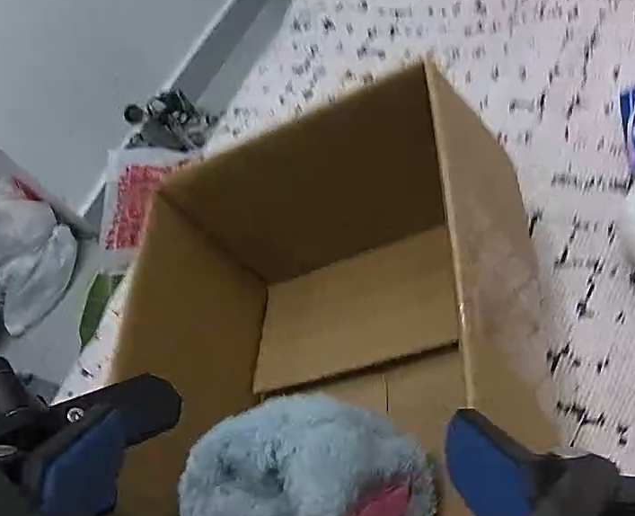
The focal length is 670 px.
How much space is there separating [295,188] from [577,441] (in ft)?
0.55

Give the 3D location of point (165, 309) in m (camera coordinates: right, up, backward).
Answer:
(-0.068, -0.023, -0.297)

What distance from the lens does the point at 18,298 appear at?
1329mm

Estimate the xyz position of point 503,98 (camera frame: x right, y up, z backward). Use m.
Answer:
(0.102, 0.086, -0.350)

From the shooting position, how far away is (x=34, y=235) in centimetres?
130.4

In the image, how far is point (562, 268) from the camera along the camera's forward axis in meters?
0.28

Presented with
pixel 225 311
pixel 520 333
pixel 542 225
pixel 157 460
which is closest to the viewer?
pixel 520 333

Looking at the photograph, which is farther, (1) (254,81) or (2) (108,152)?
(2) (108,152)

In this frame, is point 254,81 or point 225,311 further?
point 254,81

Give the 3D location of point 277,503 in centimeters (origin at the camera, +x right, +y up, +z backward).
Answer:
(-1.3, -8.5, -22.2)

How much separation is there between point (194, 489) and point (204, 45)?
1.43 meters

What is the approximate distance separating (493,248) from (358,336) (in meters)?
0.11

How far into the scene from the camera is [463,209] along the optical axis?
20.8 cm

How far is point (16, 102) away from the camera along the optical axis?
4.029 ft

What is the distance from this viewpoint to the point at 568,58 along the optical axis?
332mm

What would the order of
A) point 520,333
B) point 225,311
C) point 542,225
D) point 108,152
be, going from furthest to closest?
point 108,152 > point 225,311 > point 542,225 > point 520,333

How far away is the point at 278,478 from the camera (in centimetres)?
22.6

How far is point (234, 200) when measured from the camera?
1.053 feet

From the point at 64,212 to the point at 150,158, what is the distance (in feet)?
0.91

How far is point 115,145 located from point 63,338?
435 mm

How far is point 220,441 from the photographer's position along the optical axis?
0.24m

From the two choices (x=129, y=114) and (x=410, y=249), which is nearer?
(x=410, y=249)

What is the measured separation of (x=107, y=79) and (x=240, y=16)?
1.308 ft
